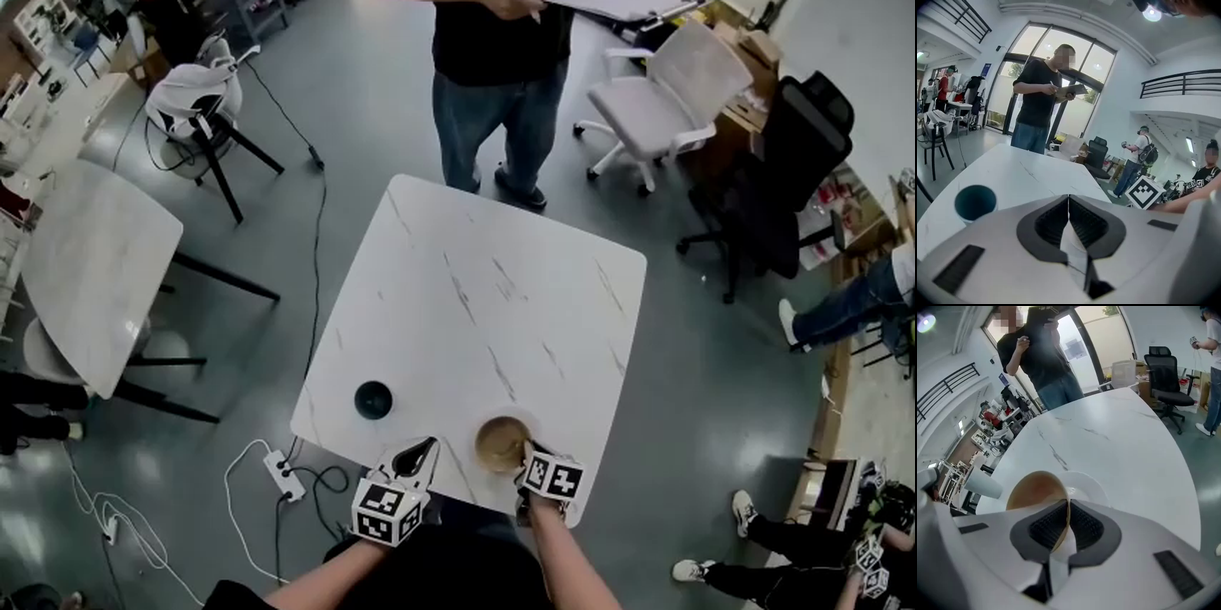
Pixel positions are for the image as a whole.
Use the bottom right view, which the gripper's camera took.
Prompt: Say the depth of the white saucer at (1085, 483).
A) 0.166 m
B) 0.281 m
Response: A

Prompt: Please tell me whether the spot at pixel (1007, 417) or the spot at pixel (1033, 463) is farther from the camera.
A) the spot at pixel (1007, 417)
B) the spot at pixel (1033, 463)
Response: A

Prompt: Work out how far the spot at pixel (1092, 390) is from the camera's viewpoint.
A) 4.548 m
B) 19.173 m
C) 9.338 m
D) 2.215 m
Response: D

